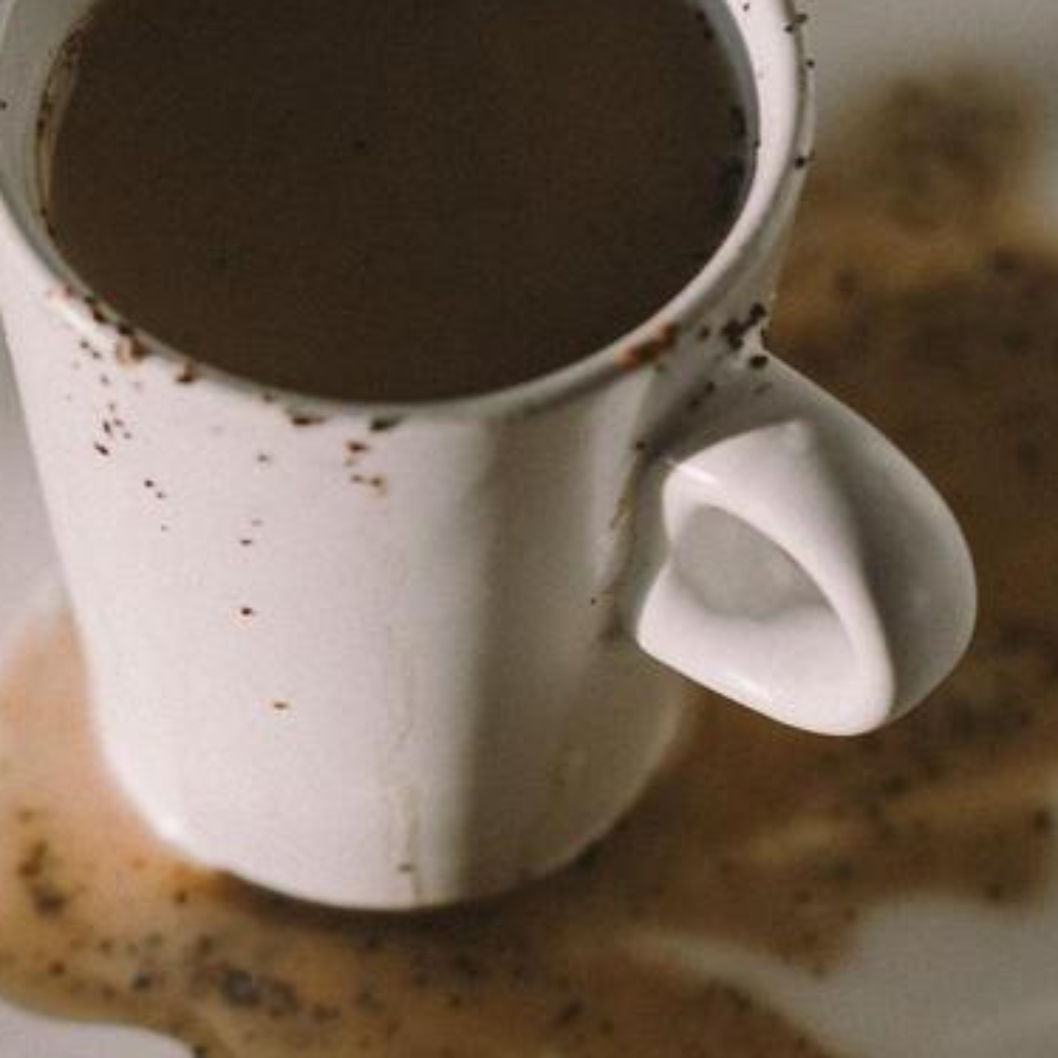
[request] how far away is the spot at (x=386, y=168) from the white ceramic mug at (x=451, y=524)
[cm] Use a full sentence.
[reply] Measured point to point, the white ceramic mug at (x=451, y=524) and the spot at (x=386, y=168) are 4.5 centimetres apart.
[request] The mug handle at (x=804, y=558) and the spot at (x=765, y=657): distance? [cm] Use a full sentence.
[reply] Taking depth into account, the mug handle at (x=804, y=558) and the spot at (x=765, y=657) are 2.9 centimetres apart.
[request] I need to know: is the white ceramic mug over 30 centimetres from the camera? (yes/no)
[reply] yes
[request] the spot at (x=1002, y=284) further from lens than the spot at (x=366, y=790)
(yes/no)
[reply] yes
